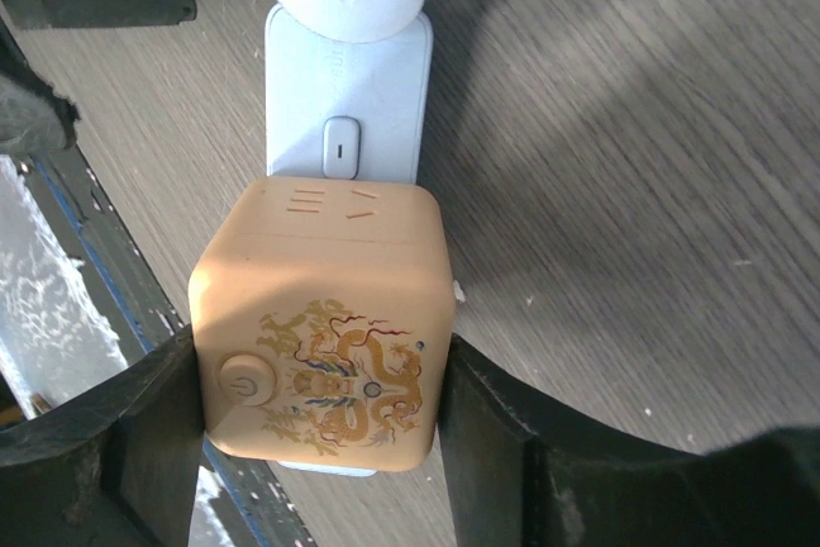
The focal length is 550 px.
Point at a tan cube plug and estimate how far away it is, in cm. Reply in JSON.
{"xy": [320, 284], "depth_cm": 10.9}
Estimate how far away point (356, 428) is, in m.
0.12
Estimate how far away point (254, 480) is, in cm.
34.7
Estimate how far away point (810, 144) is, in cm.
11.1
